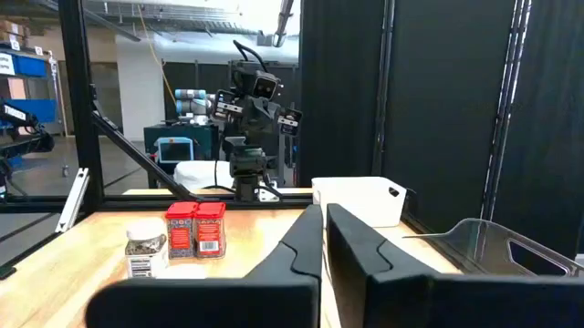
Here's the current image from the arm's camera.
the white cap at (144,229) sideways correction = left 201 mm
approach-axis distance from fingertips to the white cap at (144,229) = 224 mm
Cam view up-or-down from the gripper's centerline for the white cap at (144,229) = down
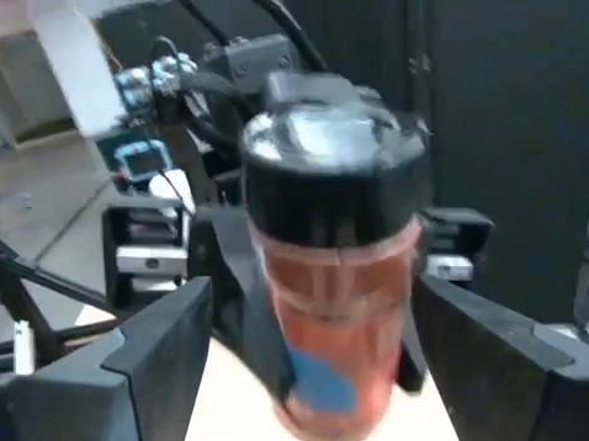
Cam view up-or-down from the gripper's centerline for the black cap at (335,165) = up
